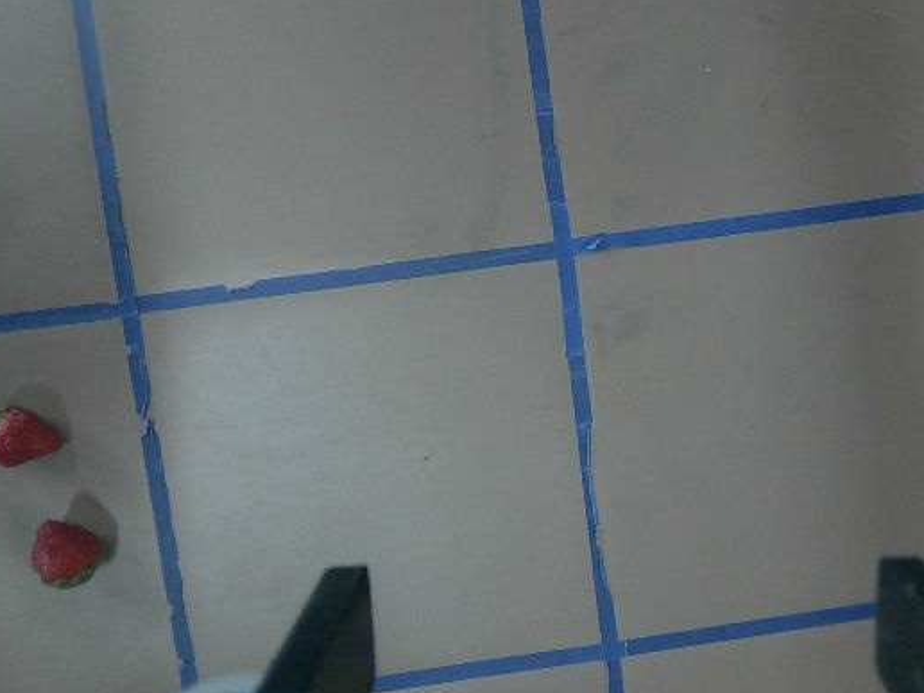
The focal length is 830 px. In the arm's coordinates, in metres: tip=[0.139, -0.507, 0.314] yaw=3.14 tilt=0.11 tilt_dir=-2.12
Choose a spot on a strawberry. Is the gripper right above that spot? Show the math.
Strawberry: at (13, 436)
Where the gripper would land: (552, 378)
Gap right in the image ≈ -0.287 m
Gap up in the image ≈ -0.019 m
Image right, in the arm's axes = (cos(yaw), sin(yaw)) = (cos(3.14), sin(3.14)) = (-1.000, 0.002)
Image up, in the arm's axes = (-sin(yaw), cos(yaw)) = (-0.002, -1.000)
Move = gap right × image right + gap up × image up = -0.287 × (-1.000, 0.002) + (-0.019) × (-0.002, -1.000) = (0.287, 0.018) m
Goal = tip + move = (0.139, -0.507) + (0.287, 0.018) = (0.426, -0.489) m
Length of the move = √(0.287² + 0.018²) = 0.288 m
Lined up (within 0.02 m)? 0.288 ≥ 0.02, so no
